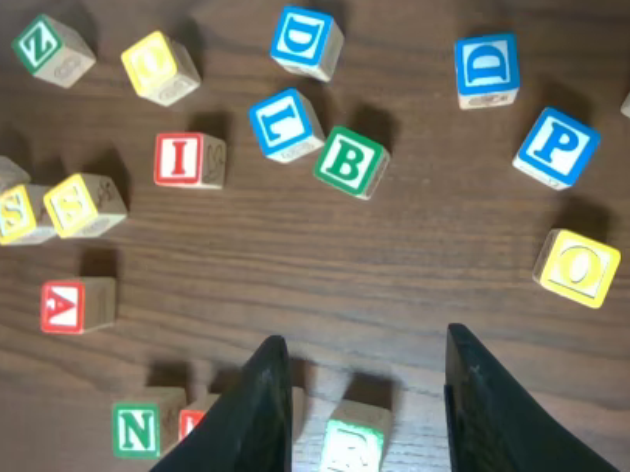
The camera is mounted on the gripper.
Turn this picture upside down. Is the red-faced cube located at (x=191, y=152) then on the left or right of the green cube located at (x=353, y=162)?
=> right
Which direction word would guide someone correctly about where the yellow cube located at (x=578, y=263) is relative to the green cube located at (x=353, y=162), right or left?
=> right
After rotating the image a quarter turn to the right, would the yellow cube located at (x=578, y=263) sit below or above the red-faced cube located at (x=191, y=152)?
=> below
